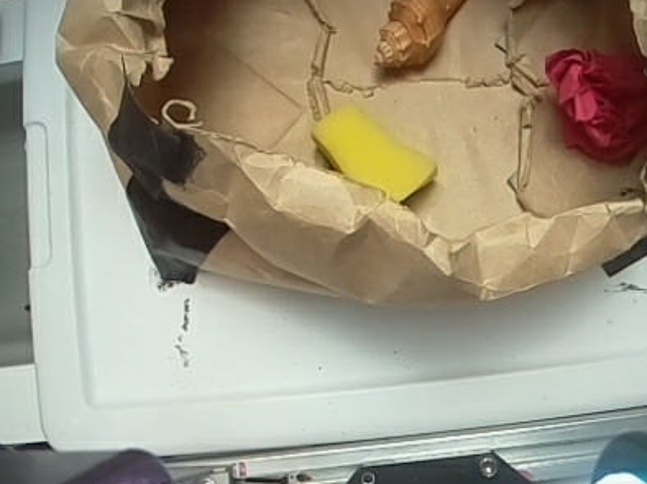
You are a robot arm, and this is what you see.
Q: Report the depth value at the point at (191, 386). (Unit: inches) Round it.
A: About 11 inches
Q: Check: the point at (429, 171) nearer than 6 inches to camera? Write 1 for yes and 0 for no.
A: 0
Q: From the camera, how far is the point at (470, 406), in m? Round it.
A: About 0.27 metres
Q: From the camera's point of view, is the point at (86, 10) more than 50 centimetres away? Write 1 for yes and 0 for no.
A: 0
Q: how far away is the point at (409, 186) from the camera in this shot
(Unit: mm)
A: About 272 millimetres
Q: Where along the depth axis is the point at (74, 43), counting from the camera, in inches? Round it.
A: About 9 inches
